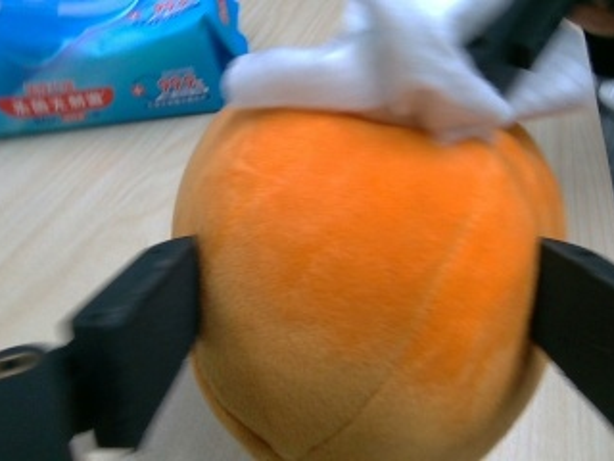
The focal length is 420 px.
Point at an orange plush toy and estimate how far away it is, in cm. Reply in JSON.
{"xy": [369, 221], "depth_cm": 7.4}
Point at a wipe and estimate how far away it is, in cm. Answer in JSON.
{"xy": [392, 72], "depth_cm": 8.8}
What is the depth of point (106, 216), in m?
0.22
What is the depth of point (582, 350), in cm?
6.9
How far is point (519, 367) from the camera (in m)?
0.08
